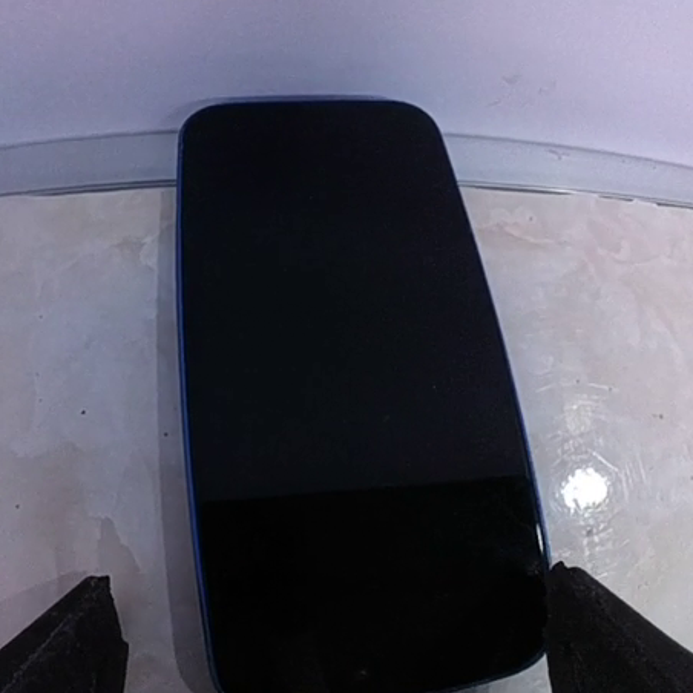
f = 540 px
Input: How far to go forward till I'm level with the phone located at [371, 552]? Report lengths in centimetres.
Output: 0.8 centimetres
